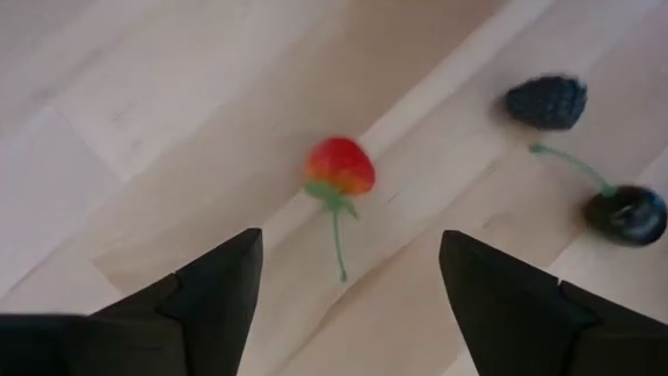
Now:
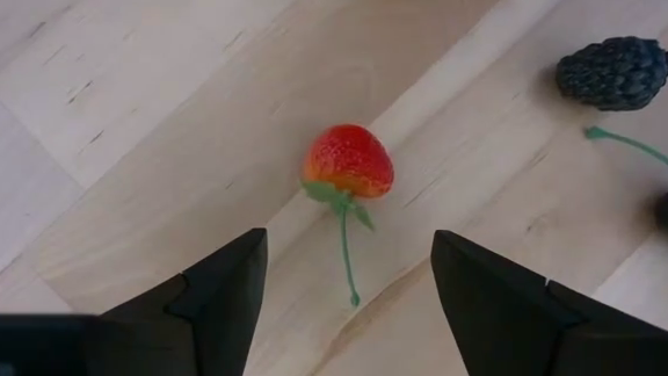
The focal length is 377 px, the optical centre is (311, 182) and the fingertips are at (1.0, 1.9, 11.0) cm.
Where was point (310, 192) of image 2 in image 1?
[308, 191]
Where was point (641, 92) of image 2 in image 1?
[566, 117]
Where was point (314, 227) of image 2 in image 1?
[311, 219]
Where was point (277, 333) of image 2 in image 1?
[277, 308]
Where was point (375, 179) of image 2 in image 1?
[362, 179]
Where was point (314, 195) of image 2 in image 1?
[312, 193]
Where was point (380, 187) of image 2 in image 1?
[367, 186]
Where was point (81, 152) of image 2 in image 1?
[123, 157]
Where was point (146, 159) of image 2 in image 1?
[175, 164]
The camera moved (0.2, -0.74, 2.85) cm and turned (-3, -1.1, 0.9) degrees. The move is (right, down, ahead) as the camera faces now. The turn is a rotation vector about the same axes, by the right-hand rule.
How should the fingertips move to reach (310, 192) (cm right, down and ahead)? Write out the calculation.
In image 1: (308, 191)
Lens distortion: small
With the camera's turn undone = (308, 191) rotated by (3, 1.1, -0.9) degrees = (315, 171)
Disparity in y = 171 − 192 = -21 px
Pixels from centre = 171 − 182 = -11 px
Depth = (focal length × move down − pixels from centre × move ahead) / disparity = (377 × (-0.74) − (-11) × 2.85) / (-21) = (-278.98 − (-31.35)) / (-21) = -247.63 / (-21) = 11.8 cm
Right of the camera = (x − centre x) × depth / focal length = (310 − 311) × 11.8 / 377 = 0.0 cm
Down from the camera = (y − centre y) × depth / focal length = (192 − 182) × 11.8 / 377 = 0.3 cm
From the fingertips = (right, down, depth) − fingertips = (0.0, 0.3, 11.8) − (1.0, 1.9, 11.0) = (-1.0, -1.6, 0.8) cm
Is that point where the fingertips would close? maybe
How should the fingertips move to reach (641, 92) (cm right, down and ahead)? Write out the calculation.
In image 1: (566, 117)
Lens distortion: small
With the camera's turn undone = (566, 117) rotated by (3, 1.1, -0.9) degrees = (578, 91)
Disparity in x = 578 − 641 = -63 px
Pixels from centre = 578 − 311 = 267 px
Depth = (focal length × move right − pixels from centre × move ahead) / disparity = (377 × 0.2 − 267 × 2.85) / (-63) = (75.4 − 760.95) / (-63) = -685.55 / (-63) = 10.9 cm
Right of the camera ≈ 9.7 cm
Down from the camera ≈ -2.7 cm
From the fingertips = (right, down, depth) − fingertips = (9.7, -2.7, 10.9) − (1.0, 1.9, 11.0) = (8.7, -4.6, -0.1) cm
Is that point where the fingertips would close? no
